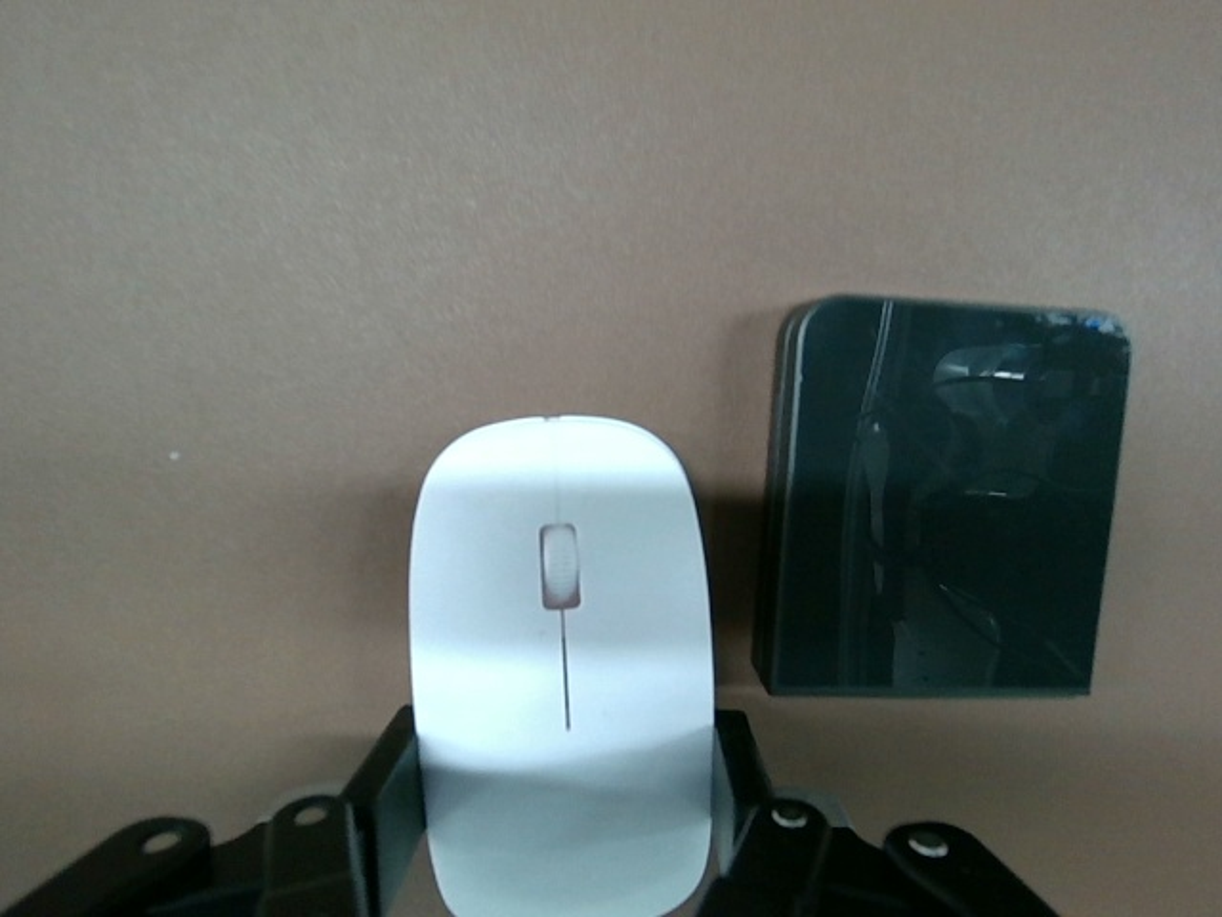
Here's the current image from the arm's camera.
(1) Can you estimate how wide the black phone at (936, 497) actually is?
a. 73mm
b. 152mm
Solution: a.
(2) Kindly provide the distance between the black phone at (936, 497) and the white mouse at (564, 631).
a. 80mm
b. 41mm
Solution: a.
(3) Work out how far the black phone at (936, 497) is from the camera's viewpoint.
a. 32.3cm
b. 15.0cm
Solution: b.
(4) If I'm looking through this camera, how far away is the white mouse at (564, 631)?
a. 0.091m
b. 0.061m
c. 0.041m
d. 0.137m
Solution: d.
